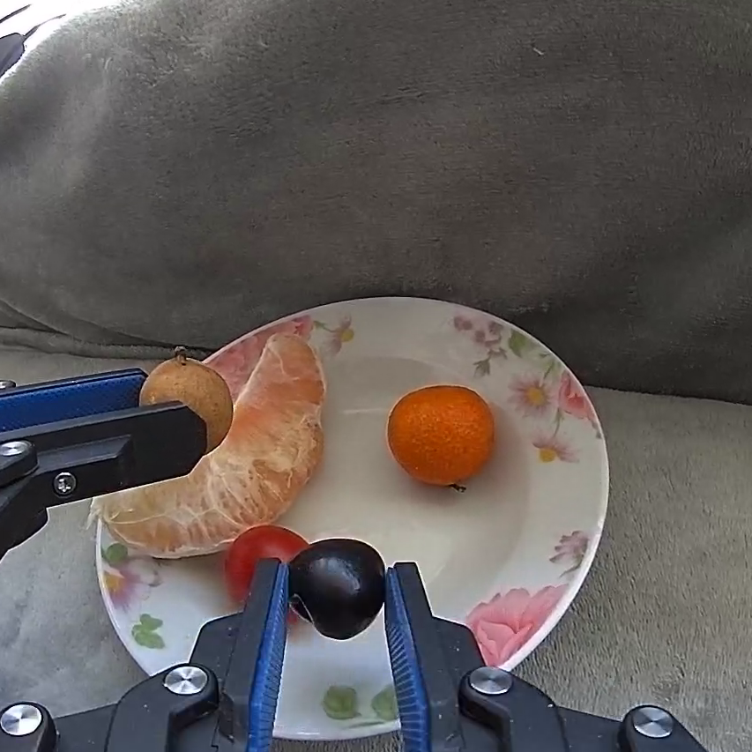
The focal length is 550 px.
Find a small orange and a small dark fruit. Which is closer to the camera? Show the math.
Small orange: pixel (441, 426), depth ≈ 17.4 cm
Small dark fruit: pixel (333, 577), depth ≈ 11.7 cm
Compare the depths: 11.7 < 17.4
Answer: small dark fruit
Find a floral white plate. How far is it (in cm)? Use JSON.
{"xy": [504, 549], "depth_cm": 15.8}
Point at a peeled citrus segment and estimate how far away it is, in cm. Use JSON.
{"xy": [264, 461], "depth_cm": 18.9}
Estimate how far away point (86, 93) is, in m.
0.172
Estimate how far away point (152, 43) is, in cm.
15.2
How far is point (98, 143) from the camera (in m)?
0.185
